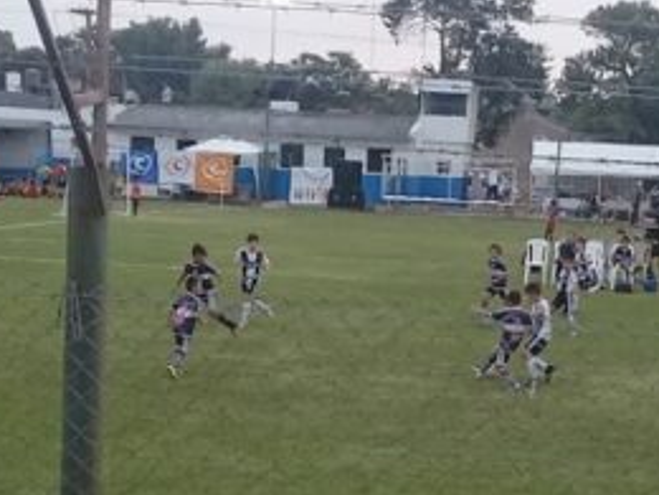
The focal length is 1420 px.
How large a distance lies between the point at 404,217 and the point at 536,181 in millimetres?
10033

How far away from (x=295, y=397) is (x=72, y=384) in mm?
12253

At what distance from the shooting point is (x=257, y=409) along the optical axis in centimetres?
1532

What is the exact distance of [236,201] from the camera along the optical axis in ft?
210

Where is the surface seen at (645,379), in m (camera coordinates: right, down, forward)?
(4.14, 1.73, 18.51)

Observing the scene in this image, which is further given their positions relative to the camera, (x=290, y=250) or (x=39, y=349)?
(x=290, y=250)

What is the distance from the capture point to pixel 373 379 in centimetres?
1757

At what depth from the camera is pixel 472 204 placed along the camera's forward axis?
63331 millimetres

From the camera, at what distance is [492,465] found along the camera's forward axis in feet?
43.0

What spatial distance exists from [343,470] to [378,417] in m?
2.66

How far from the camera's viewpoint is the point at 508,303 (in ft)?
60.0

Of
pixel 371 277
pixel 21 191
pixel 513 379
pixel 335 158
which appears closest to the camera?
pixel 513 379

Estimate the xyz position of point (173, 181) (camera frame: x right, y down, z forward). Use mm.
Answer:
(-7000, -2936, 64669)

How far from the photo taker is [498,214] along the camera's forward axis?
61268 millimetres

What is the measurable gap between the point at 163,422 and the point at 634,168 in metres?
47.3

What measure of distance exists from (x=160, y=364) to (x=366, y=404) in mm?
3616

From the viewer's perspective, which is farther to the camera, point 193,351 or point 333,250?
point 333,250

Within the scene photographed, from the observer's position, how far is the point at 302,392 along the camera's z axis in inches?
649

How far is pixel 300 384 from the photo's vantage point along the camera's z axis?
1700 cm

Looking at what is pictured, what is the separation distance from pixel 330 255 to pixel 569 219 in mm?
23056

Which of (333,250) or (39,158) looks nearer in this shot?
(333,250)

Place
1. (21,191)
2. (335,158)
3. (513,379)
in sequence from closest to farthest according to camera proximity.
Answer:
(513,379)
(21,191)
(335,158)

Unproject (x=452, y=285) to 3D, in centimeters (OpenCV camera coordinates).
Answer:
(262, 81, 3025)
